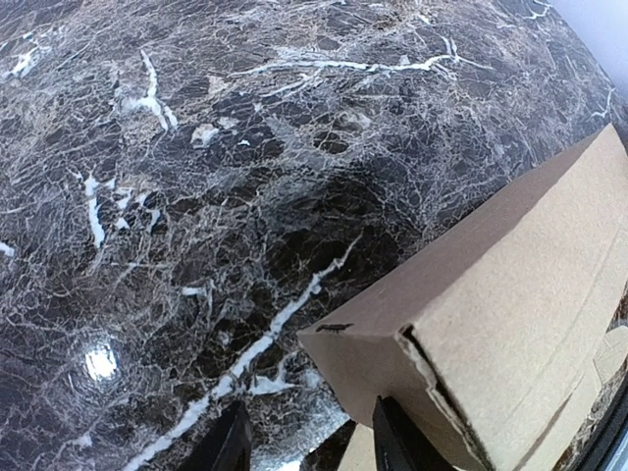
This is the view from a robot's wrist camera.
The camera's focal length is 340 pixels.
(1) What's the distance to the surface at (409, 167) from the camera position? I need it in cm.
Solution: Approx. 19.1 cm
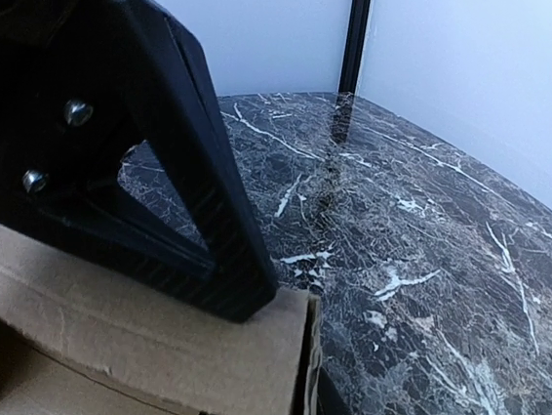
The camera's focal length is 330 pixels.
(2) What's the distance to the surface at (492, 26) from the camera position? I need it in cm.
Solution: Approx. 40.9 cm
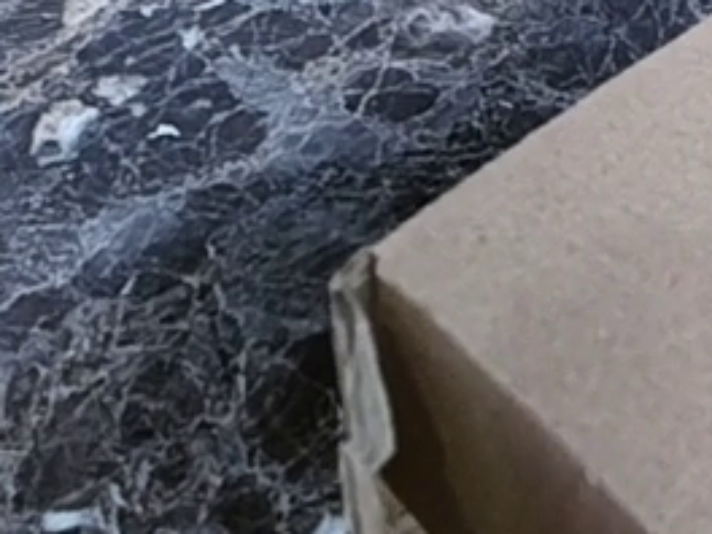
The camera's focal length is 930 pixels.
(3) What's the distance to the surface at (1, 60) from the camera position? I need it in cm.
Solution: Approx. 19.7 cm
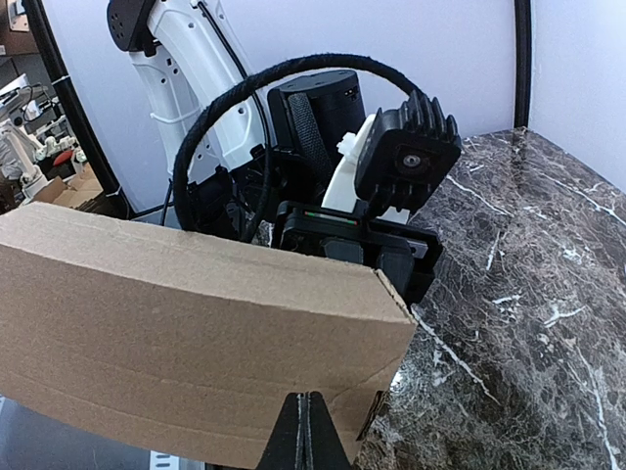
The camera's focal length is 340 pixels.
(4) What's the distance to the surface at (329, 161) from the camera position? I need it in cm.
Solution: Approx. 23.0 cm
